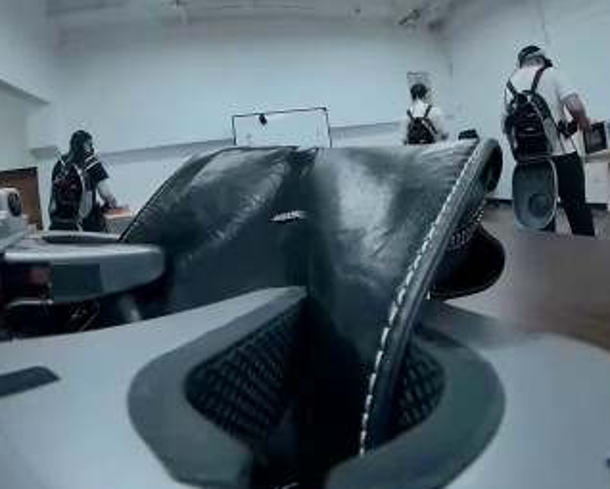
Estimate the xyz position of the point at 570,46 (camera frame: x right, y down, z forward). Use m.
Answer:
(3.091, -1.985, 2.001)

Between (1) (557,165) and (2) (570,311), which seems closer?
(2) (570,311)

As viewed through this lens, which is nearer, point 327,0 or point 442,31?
point 327,0

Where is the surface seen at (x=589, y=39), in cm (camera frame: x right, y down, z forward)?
(315.9, -193.6, 175.7)

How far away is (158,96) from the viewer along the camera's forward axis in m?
3.083

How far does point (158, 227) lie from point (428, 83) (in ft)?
16.152

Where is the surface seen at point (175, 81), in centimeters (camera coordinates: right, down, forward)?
(-168.4, -192.0, 307.9)

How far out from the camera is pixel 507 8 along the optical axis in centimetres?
247.1

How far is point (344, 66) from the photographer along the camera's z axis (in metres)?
3.515

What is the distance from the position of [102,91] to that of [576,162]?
187.99 inches

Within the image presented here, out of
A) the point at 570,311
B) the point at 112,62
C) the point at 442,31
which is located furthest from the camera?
the point at 442,31

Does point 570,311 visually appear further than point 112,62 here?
No

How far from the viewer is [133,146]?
3173 mm

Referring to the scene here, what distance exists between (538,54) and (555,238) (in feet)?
5.537

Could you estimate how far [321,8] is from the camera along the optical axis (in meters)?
2.938

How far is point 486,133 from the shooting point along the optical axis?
12.176 feet

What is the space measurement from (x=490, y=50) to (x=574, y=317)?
4501mm

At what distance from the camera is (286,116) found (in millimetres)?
3384

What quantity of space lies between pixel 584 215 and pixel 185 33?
4.538m

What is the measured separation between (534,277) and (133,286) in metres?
0.661

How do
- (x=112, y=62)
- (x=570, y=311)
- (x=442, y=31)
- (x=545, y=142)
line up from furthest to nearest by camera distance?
(x=442, y=31) > (x=112, y=62) > (x=545, y=142) > (x=570, y=311)

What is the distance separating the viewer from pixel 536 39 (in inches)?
92.32

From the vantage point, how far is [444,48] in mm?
3816
